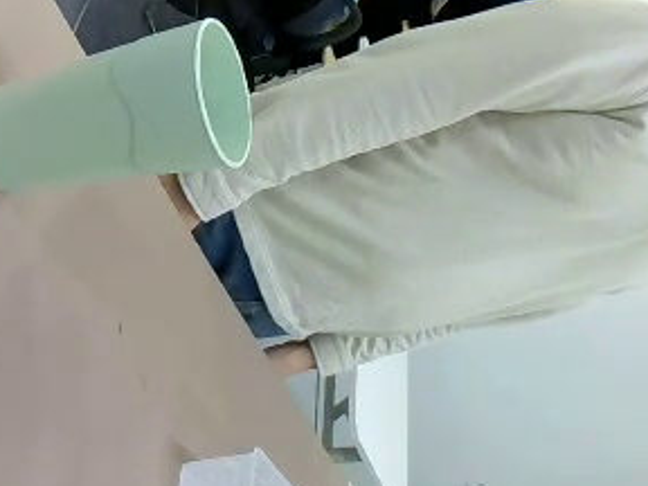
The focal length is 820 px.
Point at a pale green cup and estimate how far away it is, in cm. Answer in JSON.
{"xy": [160, 104], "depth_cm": 42.3}
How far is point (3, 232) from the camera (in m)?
0.506
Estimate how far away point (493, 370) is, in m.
3.175
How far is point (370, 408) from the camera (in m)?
1.695
